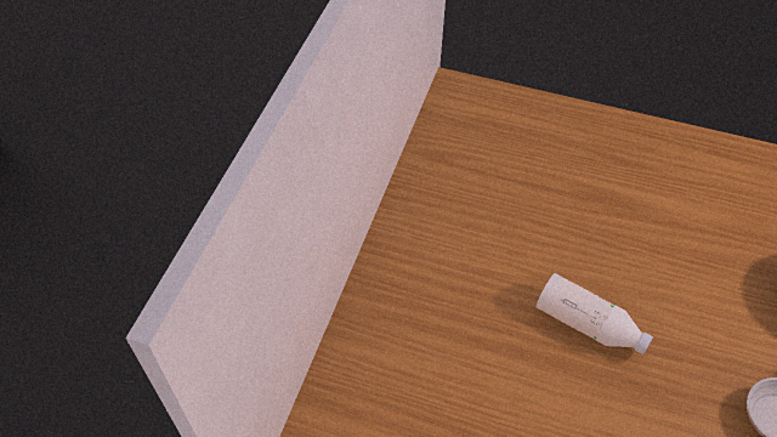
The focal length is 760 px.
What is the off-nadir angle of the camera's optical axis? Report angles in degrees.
37

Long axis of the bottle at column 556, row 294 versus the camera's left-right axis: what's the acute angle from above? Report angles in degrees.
34

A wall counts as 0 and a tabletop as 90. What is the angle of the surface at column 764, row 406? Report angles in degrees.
89

